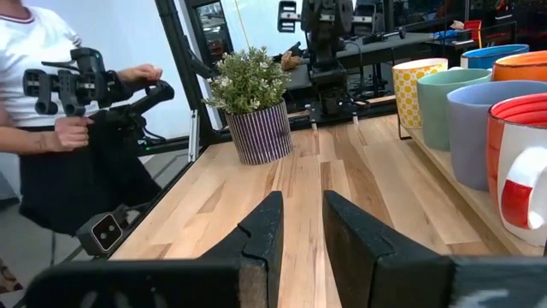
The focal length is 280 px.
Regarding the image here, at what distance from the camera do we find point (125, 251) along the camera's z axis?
1.355 ft

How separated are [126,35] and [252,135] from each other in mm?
2203

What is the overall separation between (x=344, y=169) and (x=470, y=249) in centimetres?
24.1

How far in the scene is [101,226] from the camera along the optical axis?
40.3 cm

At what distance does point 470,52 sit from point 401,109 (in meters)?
0.140

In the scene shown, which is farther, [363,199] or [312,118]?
[312,118]

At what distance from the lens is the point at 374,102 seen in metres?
0.772

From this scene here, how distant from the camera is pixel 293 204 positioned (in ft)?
1.428

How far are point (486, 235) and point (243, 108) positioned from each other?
0.428 metres

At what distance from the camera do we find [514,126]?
19.1 cm

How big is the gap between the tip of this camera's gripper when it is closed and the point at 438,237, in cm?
27.3

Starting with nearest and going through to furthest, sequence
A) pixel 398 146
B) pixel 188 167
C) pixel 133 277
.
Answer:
pixel 133 277 < pixel 398 146 < pixel 188 167

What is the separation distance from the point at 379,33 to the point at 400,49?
0.195 m

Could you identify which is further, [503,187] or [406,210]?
[406,210]

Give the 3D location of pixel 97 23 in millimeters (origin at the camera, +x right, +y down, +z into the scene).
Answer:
(-1395, -1012, 2113)

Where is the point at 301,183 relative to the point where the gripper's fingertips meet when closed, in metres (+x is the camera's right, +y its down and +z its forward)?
(0.029, 0.032, 0.381)

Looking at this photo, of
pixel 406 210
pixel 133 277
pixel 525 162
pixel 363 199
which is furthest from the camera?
pixel 363 199

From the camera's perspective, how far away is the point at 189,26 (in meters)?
0.863

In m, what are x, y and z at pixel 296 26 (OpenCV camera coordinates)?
(0.034, -0.254, 0.545)

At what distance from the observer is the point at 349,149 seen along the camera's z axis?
0.574 meters

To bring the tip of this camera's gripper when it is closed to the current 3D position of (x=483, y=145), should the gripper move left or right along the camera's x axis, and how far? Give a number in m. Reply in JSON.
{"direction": "right", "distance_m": 0.189}

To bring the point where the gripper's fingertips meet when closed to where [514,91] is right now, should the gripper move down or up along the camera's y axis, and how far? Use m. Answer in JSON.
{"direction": "up", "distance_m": 0.087}

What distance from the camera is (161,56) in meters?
2.286

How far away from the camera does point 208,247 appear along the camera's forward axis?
1.247 ft

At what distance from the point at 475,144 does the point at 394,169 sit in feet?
0.637

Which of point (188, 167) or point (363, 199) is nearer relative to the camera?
point (363, 199)

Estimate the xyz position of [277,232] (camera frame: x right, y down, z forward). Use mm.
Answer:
(0, 20, 73)
